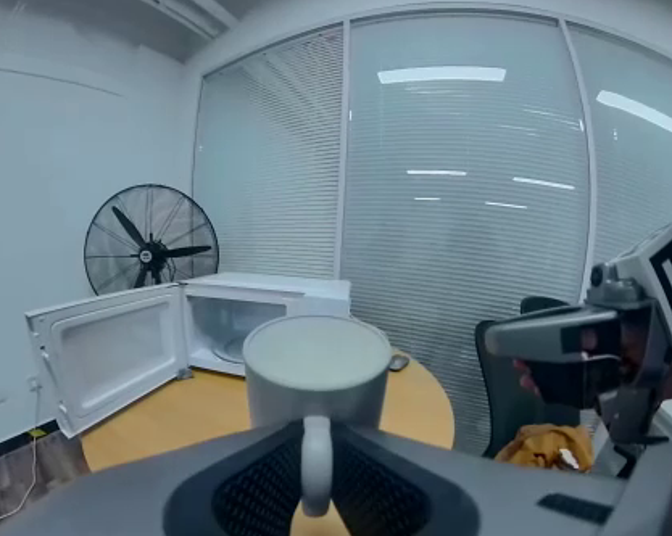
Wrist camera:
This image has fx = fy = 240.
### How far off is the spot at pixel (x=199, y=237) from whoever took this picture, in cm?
126.4

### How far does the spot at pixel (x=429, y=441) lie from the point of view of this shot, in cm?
40.3

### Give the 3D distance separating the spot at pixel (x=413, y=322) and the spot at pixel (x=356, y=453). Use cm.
105.2

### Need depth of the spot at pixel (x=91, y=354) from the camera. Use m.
0.310

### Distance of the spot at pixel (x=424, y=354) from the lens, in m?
1.045

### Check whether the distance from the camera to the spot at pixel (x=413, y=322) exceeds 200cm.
No.

